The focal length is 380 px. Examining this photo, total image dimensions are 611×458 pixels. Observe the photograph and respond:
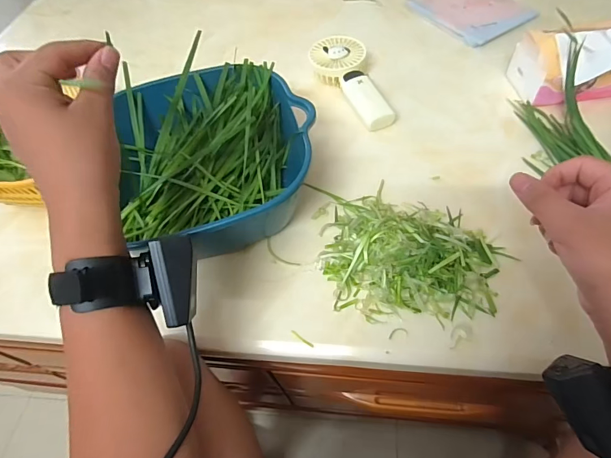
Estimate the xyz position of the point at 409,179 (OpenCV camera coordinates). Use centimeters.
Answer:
(13.1, -6.0, 46.9)

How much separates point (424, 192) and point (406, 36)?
0.333m

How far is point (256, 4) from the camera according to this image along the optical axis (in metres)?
0.779

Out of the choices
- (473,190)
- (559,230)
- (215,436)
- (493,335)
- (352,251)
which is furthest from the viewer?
(473,190)

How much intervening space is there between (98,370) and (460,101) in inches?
21.03

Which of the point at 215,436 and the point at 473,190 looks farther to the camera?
the point at 473,190

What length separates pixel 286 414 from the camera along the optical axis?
71.3 centimetres

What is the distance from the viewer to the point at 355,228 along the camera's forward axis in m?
0.414

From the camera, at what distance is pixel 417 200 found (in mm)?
448

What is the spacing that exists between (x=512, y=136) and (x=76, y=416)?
539 mm

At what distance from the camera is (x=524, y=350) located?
0.327 metres

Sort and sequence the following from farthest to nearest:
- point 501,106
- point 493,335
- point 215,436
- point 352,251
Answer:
point 501,106
point 352,251
point 493,335
point 215,436

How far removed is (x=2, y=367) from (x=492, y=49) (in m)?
0.952

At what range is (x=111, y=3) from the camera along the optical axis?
2.672 feet

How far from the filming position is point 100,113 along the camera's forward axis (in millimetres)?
270

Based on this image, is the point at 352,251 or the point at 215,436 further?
the point at 352,251

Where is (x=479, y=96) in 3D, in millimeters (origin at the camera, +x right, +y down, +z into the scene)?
(249, -185, 539)

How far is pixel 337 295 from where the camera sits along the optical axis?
38.7 centimetres

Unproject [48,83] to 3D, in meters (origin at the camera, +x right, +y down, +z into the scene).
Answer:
(-0.160, -0.090, 0.259)

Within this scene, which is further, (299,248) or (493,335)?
(299,248)

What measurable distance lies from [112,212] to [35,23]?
773 millimetres

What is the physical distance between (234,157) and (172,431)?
0.924 ft

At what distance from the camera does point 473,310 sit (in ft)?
1.177
